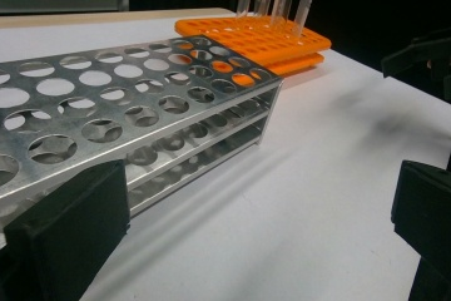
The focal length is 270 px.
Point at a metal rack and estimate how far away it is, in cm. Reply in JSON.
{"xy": [162, 104], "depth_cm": 17.0}
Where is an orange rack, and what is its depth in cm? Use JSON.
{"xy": [286, 53], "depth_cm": 37.5}
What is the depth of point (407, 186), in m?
0.08
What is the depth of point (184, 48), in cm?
23.4
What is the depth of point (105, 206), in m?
0.07
